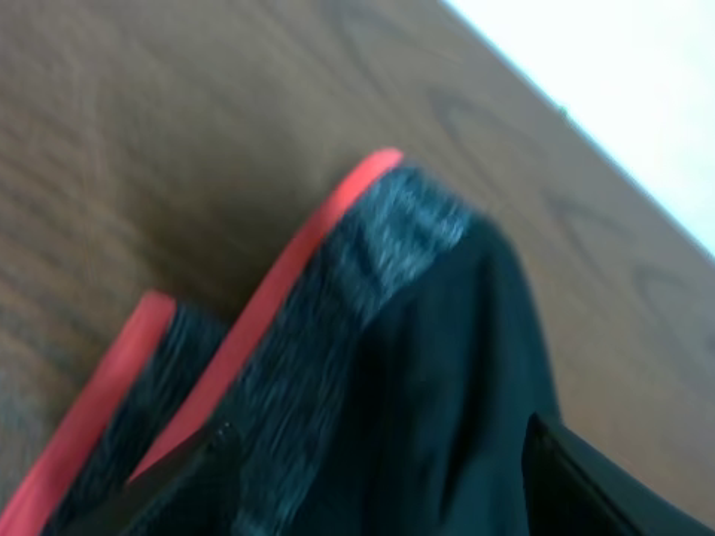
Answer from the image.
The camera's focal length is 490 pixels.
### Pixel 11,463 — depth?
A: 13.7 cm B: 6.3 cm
A

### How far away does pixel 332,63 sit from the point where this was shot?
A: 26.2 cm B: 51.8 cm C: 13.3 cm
A

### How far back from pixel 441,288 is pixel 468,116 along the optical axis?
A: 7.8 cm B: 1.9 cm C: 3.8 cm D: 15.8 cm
A

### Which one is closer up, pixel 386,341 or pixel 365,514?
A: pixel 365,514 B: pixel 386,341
A

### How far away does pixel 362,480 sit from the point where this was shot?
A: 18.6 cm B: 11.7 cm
A

